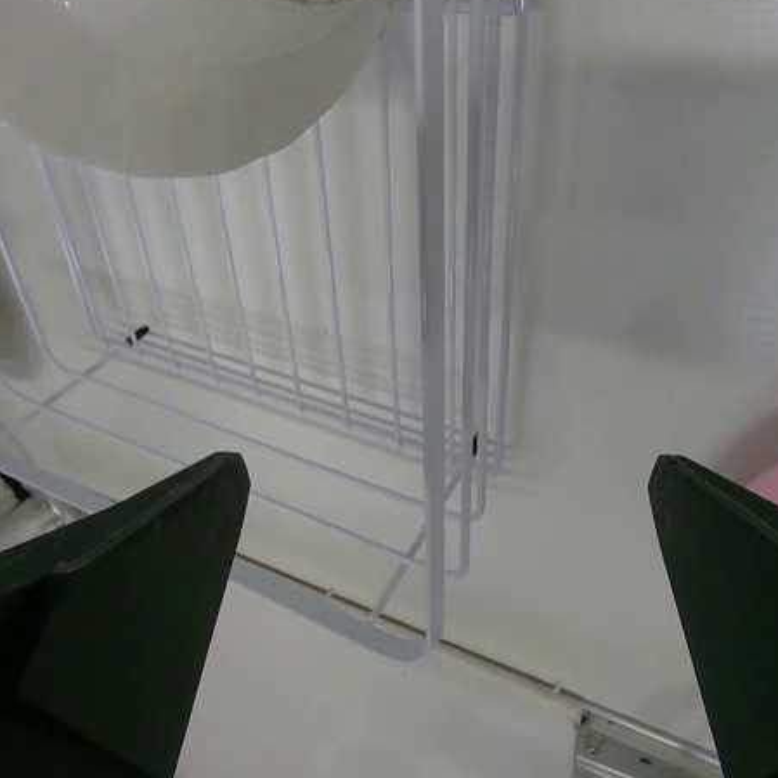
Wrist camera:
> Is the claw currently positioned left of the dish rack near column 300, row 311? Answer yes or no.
no
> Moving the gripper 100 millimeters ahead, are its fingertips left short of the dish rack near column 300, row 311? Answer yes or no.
yes
